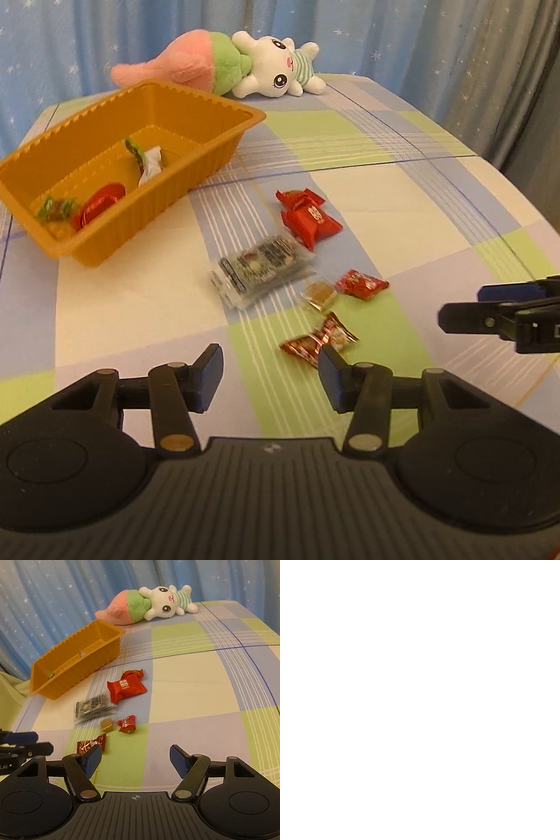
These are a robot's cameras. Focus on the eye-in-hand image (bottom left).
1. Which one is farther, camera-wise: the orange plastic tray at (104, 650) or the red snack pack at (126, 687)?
orange plastic tray
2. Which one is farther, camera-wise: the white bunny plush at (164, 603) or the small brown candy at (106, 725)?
white bunny plush
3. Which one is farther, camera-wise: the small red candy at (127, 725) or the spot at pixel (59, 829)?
small red candy at (127, 725)
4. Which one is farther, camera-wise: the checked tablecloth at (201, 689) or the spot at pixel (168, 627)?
spot at pixel (168, 627)
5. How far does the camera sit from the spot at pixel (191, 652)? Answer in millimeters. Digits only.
339
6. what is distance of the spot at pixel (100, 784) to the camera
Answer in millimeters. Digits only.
202
